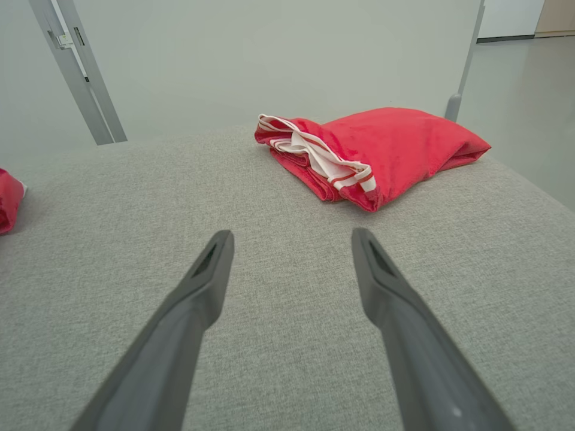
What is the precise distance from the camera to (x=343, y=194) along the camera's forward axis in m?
0.253

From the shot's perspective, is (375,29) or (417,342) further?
(375,29)

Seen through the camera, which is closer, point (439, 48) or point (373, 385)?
point (373, 385)

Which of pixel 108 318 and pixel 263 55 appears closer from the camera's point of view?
pixel 108 318

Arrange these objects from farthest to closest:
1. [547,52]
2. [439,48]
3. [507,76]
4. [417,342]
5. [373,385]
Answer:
[547,52] → [507,76] → [439,48] → [373,385] → [417,342]

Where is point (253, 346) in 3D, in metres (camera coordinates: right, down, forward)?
(-0.021, 0.079, 0.176)

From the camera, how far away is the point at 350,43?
738 mm

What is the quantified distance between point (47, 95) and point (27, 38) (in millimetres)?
119

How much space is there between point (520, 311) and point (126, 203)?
1.083ft

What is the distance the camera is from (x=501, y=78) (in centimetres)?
219.0

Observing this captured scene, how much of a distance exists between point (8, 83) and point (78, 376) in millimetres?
769

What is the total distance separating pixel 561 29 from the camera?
2833 mm

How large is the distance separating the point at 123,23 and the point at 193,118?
242 mm

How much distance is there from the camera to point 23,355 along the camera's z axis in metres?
0.171

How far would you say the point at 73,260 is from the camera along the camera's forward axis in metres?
0.226

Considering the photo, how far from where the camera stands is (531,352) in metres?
0.172

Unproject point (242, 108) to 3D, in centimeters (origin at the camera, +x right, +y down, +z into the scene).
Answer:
(-11.9, -28.1, 76.7)

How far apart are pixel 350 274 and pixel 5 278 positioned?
10.39 inches

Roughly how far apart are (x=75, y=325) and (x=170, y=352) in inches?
6.71

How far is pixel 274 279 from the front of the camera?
0.209m

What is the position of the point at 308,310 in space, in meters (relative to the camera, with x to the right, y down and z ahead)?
(0.014, 0.062, 0.192)

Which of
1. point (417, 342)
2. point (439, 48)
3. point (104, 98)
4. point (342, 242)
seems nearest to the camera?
point (417, 342)

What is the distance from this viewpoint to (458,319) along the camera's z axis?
187 millimetres
